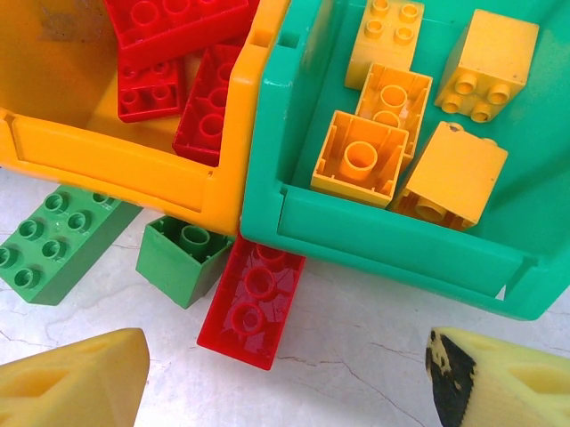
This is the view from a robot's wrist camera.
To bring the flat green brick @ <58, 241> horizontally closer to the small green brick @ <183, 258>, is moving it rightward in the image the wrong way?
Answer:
no
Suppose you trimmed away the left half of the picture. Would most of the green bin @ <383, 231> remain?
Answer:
yes
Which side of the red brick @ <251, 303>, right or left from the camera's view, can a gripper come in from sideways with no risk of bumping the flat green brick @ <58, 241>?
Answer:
right
